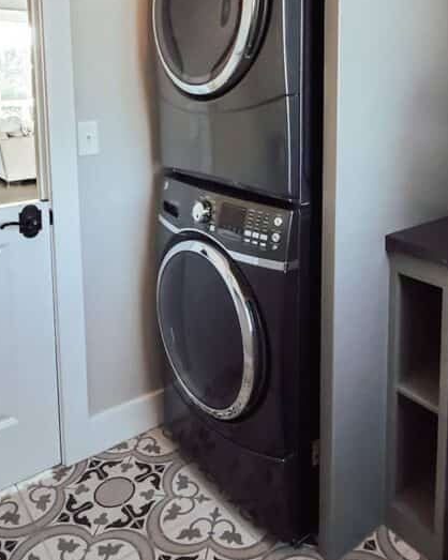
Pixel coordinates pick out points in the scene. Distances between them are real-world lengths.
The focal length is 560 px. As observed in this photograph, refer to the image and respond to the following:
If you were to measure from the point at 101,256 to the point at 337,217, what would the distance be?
2.91 feet

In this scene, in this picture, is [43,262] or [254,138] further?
[43,262]

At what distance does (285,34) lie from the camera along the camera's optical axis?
129cm

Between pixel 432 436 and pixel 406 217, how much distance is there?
72cm

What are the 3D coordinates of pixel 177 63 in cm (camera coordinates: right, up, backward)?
(-14, 64, -159)

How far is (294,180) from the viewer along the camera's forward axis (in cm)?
139

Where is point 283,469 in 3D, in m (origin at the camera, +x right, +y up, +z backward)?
(0.15, -0.50, -1.63)

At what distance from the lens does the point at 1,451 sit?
1.89 metres

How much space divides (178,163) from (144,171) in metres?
0.27

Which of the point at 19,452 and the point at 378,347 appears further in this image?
the point at 19,452

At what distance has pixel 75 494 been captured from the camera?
75.5 inches

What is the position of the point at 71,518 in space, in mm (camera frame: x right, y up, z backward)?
(-478, -728, -1818)

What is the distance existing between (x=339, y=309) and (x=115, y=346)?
918 millimetres

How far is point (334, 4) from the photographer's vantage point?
4.10 feet

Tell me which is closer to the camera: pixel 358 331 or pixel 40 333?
pixel 358 331

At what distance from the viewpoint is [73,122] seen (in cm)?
172

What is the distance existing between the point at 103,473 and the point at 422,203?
136 centimetres

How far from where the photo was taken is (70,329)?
1.92m

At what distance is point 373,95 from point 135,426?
1473 mm

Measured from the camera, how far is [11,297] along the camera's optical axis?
1.78m

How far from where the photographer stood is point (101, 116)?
1797mm
